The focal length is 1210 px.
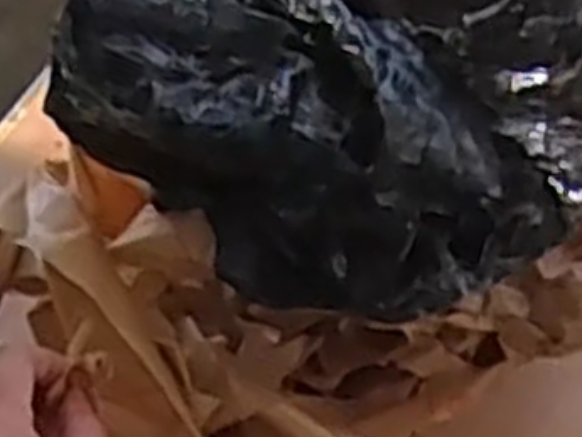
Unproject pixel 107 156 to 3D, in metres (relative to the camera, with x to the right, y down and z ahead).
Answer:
(-0.089, -0.030, 0.586)

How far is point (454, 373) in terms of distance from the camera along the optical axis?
2.192 ft

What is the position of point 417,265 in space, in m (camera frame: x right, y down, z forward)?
(0.058, 0.022, 0.561)

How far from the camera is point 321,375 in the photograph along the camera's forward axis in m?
0.686

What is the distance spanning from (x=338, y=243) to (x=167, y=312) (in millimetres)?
124

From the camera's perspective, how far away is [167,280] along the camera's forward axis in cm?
66.5

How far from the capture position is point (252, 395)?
2.025 feet

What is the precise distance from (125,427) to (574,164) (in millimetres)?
243

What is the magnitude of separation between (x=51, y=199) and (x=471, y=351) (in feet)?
0.817

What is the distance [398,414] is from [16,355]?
0.923 feet

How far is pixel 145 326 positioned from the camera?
22.47 inches

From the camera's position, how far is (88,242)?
559 mm

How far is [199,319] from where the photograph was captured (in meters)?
0.654

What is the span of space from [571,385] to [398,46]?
0.288 m

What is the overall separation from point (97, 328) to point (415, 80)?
0.598 feet

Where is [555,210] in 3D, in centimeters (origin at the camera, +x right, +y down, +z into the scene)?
(12.7, -0.4, 58.3)

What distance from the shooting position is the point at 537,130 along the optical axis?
588 millimetres

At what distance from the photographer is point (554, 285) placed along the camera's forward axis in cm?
64.2
